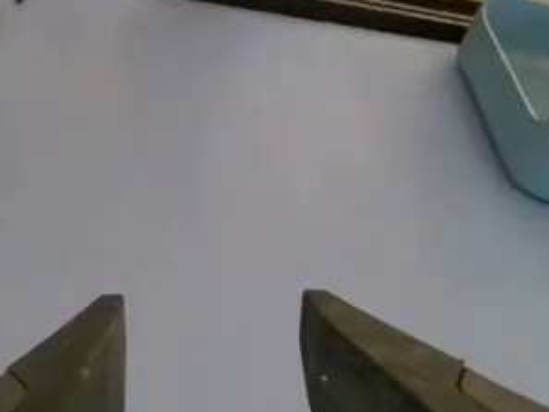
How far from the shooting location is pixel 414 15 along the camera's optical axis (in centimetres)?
57.9

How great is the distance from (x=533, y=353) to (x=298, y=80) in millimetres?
246

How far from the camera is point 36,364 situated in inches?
2.78

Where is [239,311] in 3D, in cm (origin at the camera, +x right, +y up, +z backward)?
(-2.0, -5.6, -32.3)

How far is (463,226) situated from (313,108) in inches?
5.24

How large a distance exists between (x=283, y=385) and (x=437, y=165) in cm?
23.5

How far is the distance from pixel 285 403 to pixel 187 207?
126 mm

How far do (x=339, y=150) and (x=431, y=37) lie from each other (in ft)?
0.697

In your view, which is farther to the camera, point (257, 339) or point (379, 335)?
point (257, 339)

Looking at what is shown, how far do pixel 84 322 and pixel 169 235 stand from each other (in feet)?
0.832

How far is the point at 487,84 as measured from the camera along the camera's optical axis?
52.1 centimetres

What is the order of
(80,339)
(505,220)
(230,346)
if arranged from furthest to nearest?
1. (505,220)
2. (230,346)
3. (80,339)

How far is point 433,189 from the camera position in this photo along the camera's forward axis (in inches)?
17.81

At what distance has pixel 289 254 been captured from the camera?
1.192 feet

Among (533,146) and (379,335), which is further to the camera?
(533,146)

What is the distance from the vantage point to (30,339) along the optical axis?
266 millimetres

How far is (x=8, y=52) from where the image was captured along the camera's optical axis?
386 millimetres

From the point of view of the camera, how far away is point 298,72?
19.20 inches

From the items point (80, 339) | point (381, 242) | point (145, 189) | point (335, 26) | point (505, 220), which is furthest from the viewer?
point (335, 26)

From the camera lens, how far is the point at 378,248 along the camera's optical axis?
39.3 centimetres

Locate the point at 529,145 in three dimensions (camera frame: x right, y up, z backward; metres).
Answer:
(0.176, 0.042, -0.469)

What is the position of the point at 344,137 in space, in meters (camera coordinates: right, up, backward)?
(0.048, 0.049, -0.455)
